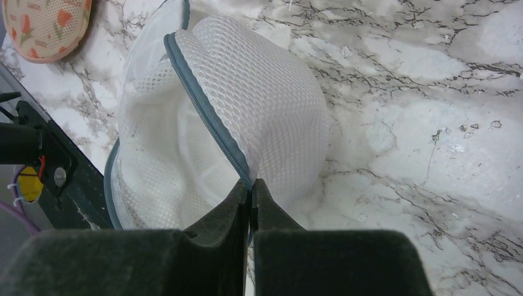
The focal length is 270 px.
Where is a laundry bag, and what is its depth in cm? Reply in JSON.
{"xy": [224, 117], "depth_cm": 12.5}
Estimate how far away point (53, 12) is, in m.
0.357
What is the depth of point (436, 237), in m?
0.195
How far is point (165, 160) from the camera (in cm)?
19.0
